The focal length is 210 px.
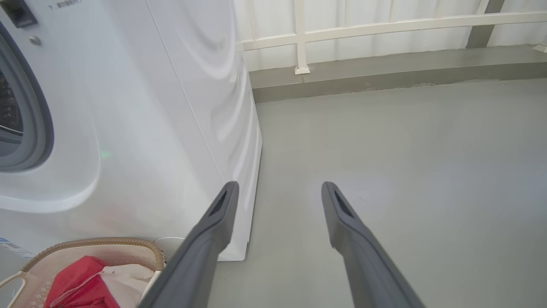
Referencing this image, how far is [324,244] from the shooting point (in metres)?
0.44

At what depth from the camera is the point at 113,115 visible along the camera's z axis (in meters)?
0.20

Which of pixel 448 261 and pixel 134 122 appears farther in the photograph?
pixel 448 261

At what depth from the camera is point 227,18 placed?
428 mm

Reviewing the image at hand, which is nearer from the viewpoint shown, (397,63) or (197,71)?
(197,71)

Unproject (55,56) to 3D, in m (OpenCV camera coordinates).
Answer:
(-0.191, -0.101, 0.180)

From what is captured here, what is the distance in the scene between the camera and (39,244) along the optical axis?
0.42 m

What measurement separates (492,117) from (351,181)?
0.56m

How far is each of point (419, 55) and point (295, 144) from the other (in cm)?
80.0

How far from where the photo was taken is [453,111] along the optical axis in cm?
72.0

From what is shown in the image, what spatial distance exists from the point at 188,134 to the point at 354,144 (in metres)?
0.57

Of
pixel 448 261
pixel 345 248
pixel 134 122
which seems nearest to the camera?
pixel 345 248

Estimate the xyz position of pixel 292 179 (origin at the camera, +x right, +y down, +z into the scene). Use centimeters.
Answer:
(6.1, 2.6, 59.8)

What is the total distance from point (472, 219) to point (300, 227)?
14.29 inches

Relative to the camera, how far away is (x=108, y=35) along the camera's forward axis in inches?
6.05

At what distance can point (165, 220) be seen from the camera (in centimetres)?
32.2

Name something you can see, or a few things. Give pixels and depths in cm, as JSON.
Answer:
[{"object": "grey seal", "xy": [39, 128], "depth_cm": 23.6}]

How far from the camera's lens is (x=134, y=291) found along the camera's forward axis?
318 millimetres
